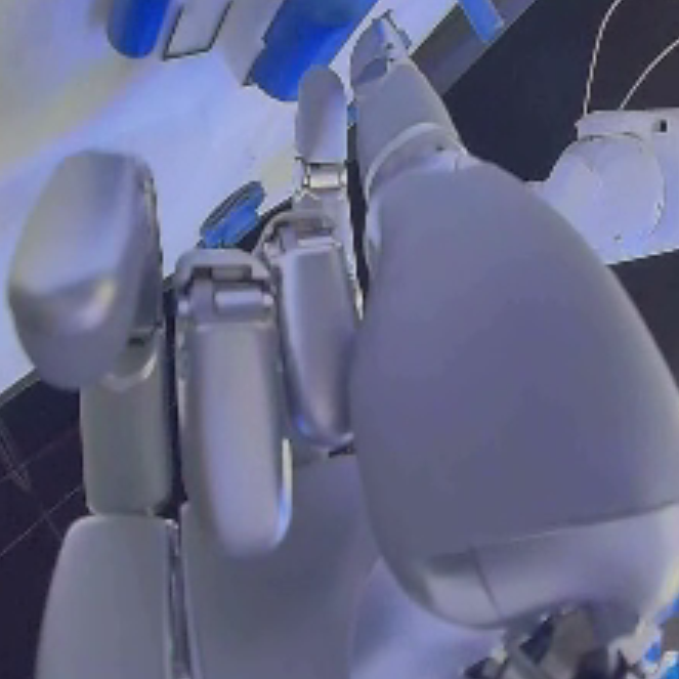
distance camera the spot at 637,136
approximately 27.5 centimeters

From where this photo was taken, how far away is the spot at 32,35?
approximately 7.3 centimeters

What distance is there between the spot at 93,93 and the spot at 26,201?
approximately 4.6 centimeters

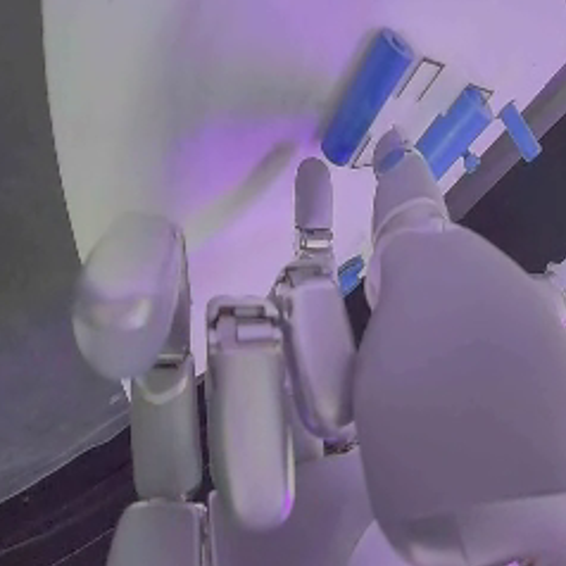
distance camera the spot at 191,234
approximately 14.1 centimeters

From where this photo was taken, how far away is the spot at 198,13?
approximately 6.8 centimeters

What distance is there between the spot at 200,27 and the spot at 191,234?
approximately 7.9 centimeters

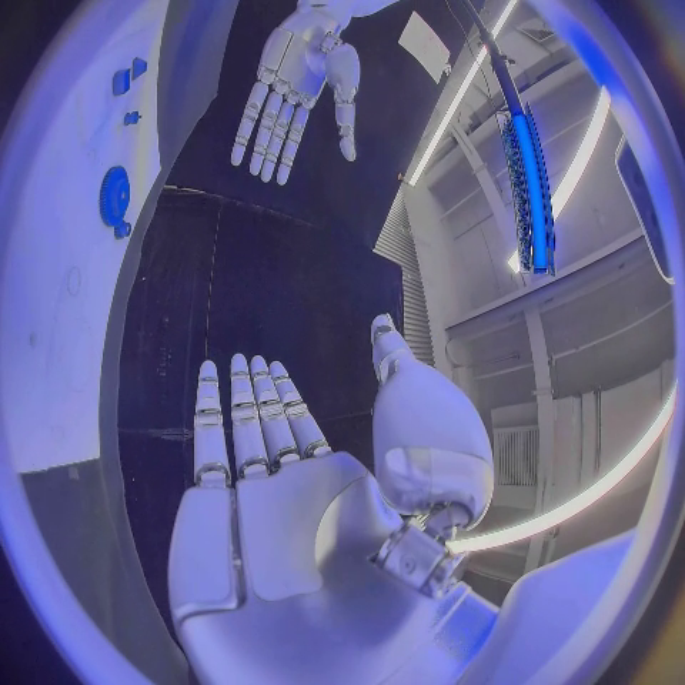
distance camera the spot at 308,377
approximately 81.2 centimeters

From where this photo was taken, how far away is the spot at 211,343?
approximately 64.4 centimeters

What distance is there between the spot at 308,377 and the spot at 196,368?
approximately 45.8 centimeters

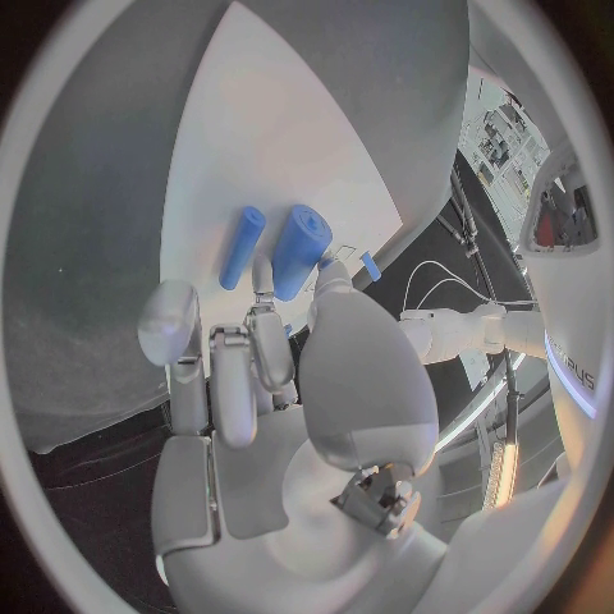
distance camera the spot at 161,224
approximately 7.1 centimeters

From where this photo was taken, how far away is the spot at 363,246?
approximately 25.2 centimeters

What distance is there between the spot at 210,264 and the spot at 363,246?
approximately 22.1 centimeters

